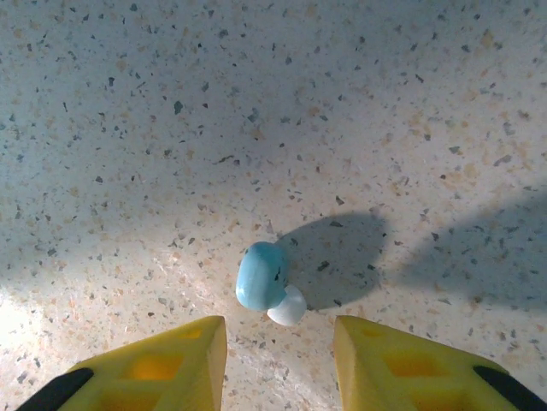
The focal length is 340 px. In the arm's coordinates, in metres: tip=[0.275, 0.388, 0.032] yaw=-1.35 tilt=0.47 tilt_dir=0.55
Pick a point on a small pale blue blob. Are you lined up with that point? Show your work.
Small pale blue blob: pixel (261, 284)
Spot straight below the gripper: (286, 317)
Error right in the image ≈ -0.006 m
Error up in the image ≈ 0.013 m
Image right, in the arm's axes = (cos(yaw), sin(yaw)) = (cos(-1.35), sin(-1.35)) = (0.219, -0.976)
Image up, in the arm's axes = (-sin(yaw), cos(yaw)) = (0.976, 0.219)
Move = error right × image right + error up × image up = -0.006 × (0.219, -0.976) + 0.013 × (0.976, 0.219) = (0.011, 0.009) m
Goal = tip + move = (0.275, 0.388) + (0.011, 0.009) = (0.286, 0.397) m
Distance to move = √(0.011² + 0.009²) = 0.014 m
Lined up (within 0.02 m)? 0.014 < 0.02, so yes
